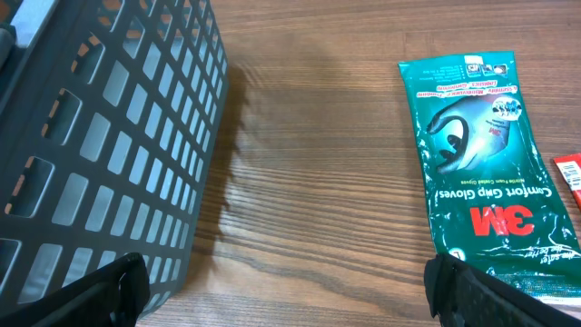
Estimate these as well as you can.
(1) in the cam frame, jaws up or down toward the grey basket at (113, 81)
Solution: up
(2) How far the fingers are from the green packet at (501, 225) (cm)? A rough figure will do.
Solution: 30 centimeters
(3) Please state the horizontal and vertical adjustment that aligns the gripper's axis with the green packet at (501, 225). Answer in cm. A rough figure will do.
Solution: 22 centimeters to the right and 12 centimeters down
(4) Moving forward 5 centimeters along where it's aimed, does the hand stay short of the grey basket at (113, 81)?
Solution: yes
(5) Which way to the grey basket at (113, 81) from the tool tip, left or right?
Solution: left
